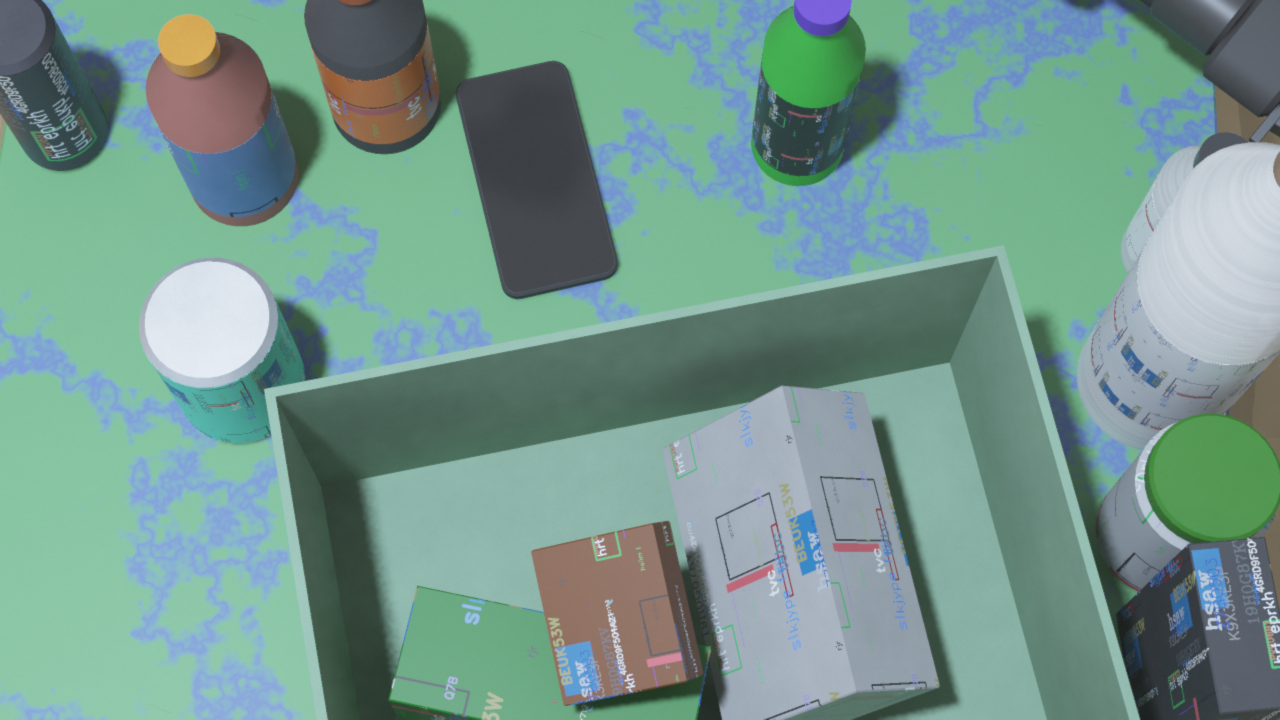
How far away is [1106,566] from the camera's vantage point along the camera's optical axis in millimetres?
1194

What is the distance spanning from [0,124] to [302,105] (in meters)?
0.993

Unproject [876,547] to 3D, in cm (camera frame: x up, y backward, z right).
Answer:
(-9.8, -110.5, 12.4)

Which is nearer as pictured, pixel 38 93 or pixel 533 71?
pixel 38 93

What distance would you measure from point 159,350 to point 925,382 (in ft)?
1.427

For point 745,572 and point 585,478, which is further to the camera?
point 585,478

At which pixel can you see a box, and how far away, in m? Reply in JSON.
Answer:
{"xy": [617, 613], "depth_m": 1.041}

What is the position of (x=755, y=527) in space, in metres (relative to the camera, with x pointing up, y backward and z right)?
(-0.088, -1.111, 0.061)

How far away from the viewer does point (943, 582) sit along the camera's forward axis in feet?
3.896

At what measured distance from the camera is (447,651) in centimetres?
108.4

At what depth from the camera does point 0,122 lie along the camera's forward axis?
7.107ft

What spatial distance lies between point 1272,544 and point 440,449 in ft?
3.668

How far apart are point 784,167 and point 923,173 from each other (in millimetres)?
89

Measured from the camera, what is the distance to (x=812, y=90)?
3.773 ft

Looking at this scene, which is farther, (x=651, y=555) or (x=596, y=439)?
(x=596, y=439)

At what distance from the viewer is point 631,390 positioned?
1.155m

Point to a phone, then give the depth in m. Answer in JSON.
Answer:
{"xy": [536, 180], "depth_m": 1.261}

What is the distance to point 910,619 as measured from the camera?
110.1 cm

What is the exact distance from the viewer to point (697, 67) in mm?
1295
